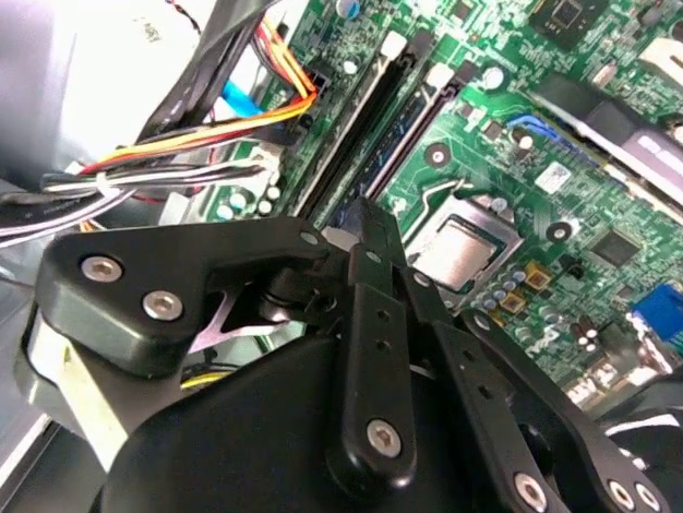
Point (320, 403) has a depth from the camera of 75 millimeters.
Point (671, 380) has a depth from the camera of 190 millimeters.
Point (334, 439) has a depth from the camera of 65 millimeters.
